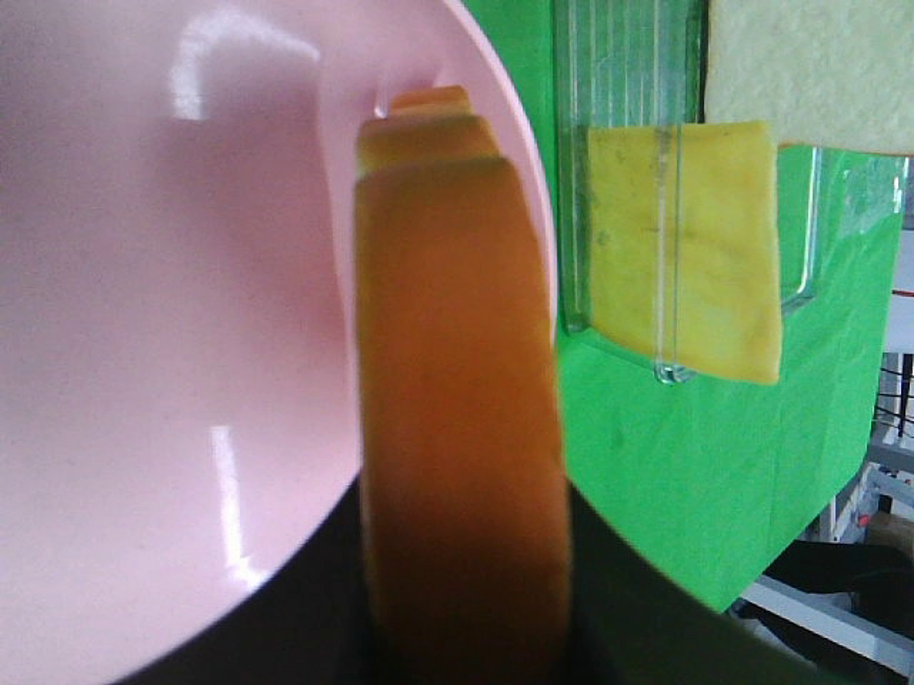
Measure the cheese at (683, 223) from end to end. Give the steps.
Physical size ~ 7.2 cm
Opposite edges: (681, 145), (687, 366)
Size in pixels = sqrt((687 - 681)**2 + (366 - 145)**2) = 221 px
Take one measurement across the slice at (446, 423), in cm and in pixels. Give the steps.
Physical size ~ 1.8 cm
Opposite edges: (363, 429), (557, 417)
Size in pixels = sqrt((557 - 363)**2 + (429 - 417)**2) = 194 px
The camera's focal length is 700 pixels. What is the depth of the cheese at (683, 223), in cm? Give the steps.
Distance = focal length * physical size / size in pixels = 700 * 7.2 / 221 = 22.8 cm
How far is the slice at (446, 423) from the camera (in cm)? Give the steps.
Distance = focal length * physical size / size in pixels = 700 * 1.8 / 194 = 6.5 cm
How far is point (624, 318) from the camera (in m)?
0.254
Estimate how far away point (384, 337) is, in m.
0.066
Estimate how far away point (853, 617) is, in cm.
159.1
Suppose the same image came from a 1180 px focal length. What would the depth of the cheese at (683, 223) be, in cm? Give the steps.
Distance = focal length * physical size / size in pixels = 1180 * 7.2 / 221 = 38.4 cm
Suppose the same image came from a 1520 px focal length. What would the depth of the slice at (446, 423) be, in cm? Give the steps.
Distance = focal length * physical size / size in pixels = 1520 * 1.8 / 194 = 14.1 cm
